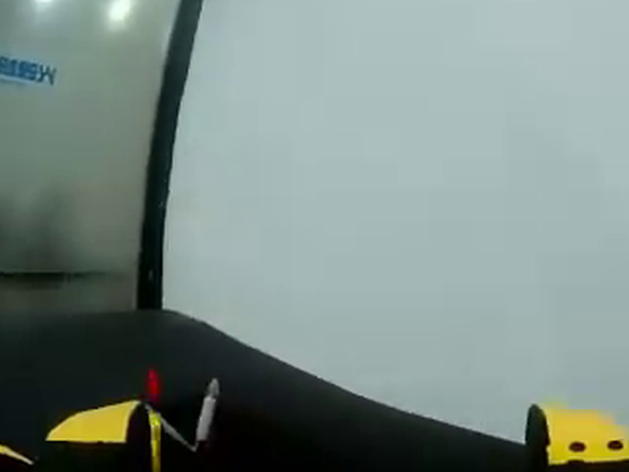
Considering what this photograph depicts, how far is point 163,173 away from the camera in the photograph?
3.248 ft

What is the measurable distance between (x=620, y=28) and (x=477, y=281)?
0.40 m

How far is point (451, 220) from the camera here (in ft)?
1.79

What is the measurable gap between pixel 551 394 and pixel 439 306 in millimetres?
201

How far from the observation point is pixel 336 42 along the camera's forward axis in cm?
67.4

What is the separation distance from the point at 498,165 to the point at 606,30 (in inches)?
9.80

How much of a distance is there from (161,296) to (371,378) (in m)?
0.62

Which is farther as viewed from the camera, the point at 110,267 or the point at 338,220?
the point at 110,267

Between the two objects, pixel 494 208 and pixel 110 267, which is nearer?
pixel 494 208

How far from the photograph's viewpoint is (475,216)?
525 mm

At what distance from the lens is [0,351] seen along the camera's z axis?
0.52 meters

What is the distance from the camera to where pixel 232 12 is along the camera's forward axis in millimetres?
875

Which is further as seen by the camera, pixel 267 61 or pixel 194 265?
pixel 194 265

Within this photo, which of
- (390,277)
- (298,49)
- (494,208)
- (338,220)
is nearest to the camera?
(494,208)

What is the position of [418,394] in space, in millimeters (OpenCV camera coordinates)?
(149, 235, 567)

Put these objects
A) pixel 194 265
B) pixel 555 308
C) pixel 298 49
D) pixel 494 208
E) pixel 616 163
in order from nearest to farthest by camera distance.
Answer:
1. pixel 616 163
2. pixel 555 308
3. pixel 494 208
4. pixel 298 49
5. pixel 194 265

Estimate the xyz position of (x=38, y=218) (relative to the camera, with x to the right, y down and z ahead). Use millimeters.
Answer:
(-627, -33, 789)

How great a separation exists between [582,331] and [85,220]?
39.24 inches

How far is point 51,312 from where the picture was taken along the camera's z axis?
835mm

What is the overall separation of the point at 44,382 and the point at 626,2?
0.96m

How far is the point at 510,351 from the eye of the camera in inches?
19.20

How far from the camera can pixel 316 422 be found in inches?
20.45

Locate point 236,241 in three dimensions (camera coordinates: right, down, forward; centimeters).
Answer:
(-15.8, 1.2, 82.5)
